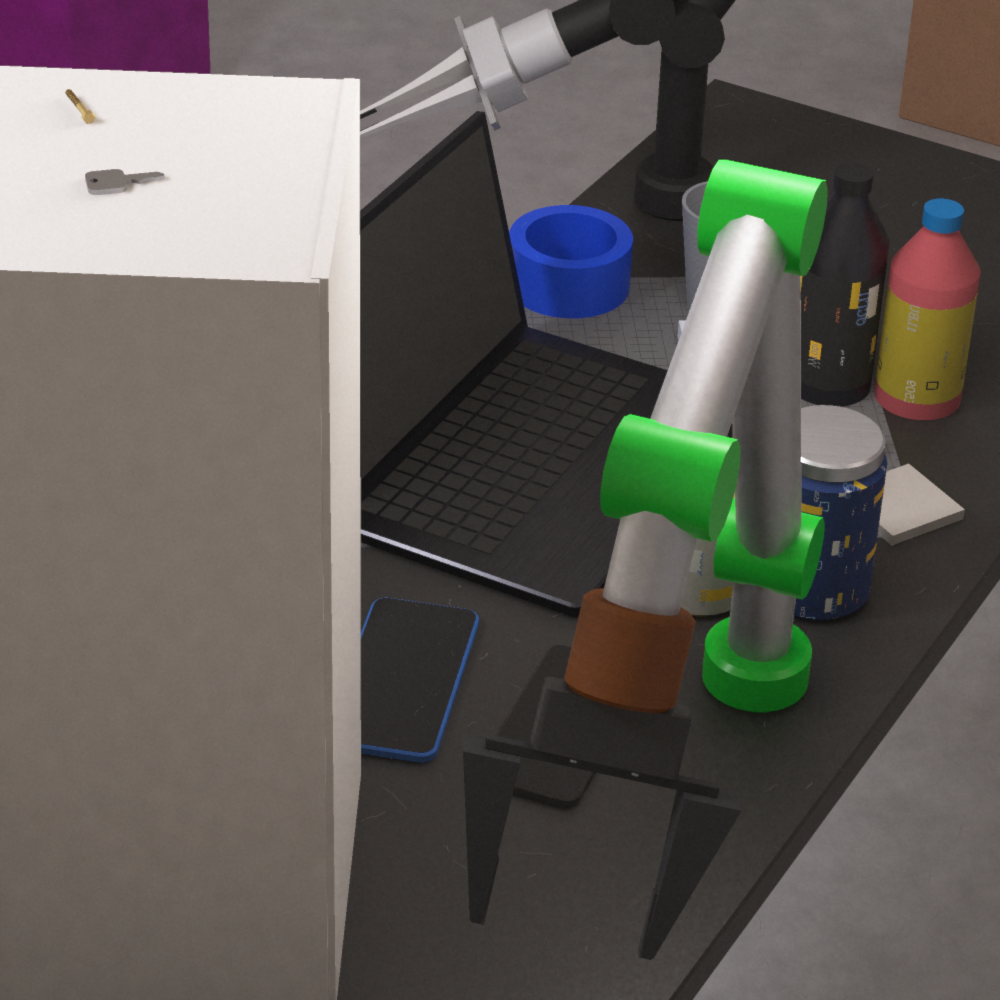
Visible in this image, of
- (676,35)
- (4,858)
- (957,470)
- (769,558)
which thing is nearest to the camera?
(4,858)

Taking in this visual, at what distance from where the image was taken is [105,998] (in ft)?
5.343

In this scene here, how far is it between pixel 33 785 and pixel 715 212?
1.630ft

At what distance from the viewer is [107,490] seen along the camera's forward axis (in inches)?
55.46

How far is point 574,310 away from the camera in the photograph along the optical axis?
88.79 inches

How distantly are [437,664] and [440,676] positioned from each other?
0.042 feet

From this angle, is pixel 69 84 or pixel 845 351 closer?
pixel 69 84

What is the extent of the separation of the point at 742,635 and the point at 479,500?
0.893 ft

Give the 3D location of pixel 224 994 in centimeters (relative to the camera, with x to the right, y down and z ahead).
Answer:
(-16.3, 29.2, 162.4)

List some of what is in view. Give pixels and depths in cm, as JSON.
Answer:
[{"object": "bottle", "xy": [844, 294], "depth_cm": 210.4}, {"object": "bolt", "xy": [80, 107], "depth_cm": 145.8}]

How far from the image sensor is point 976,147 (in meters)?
4.183

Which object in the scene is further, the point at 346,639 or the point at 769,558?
the point at 769,558

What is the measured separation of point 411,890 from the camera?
67.59 inches

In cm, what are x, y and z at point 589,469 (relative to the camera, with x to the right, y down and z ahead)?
(6.7, -2.3, 206.7)

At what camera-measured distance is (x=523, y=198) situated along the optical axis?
13.186 ft

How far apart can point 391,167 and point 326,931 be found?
2.601m

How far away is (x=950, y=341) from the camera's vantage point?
6.935ft

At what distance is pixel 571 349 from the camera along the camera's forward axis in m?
2.200
